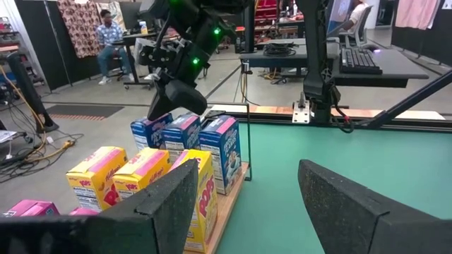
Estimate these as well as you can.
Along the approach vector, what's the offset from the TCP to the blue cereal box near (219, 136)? 23.5 centimetres
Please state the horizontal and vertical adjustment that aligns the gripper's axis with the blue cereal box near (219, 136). left by 2.4 centimetres, down by 7.7 centimetres
